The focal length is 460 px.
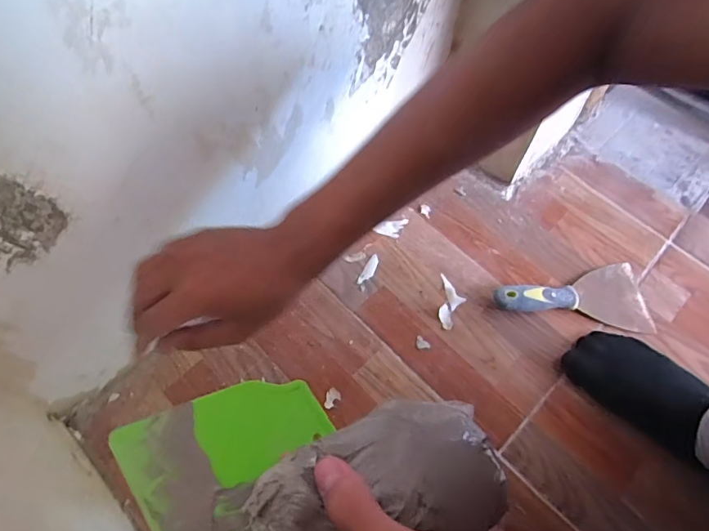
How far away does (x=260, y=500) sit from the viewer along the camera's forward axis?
203 millimetres

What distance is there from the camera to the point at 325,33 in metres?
0.408

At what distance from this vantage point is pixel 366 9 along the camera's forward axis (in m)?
0.424

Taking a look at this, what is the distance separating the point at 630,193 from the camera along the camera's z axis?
2.311 ft

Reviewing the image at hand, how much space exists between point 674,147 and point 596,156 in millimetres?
136

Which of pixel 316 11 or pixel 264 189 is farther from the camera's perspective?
pixel 264 189

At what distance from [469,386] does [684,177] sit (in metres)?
0.507

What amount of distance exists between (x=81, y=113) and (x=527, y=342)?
0.522 m

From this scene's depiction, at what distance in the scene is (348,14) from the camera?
0.414m

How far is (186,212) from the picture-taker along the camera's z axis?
427 millimetres

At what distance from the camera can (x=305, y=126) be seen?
18.70 inches

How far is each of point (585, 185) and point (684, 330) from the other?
0.245 metres

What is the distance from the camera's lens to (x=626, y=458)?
1.687 feet

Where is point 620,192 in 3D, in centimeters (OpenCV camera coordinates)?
(40.4, -11.2, 70.5)

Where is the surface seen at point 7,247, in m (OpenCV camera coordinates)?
(-0.245, -0.012, 0.318)

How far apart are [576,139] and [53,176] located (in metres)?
0.727

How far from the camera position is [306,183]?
1.731 ft

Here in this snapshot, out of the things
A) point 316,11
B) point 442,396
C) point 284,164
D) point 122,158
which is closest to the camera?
point 122,158

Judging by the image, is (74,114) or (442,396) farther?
(442,396)

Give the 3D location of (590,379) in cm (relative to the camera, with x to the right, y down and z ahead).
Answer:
(27.9, 13.5, 54.8)

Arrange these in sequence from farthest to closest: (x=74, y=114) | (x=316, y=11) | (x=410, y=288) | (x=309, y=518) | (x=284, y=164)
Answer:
(x=410, y=288), (x=284, y=164), (x=316, y=11), (x=74, y=114), (x=309, y=518)

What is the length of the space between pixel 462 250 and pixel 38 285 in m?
0.490
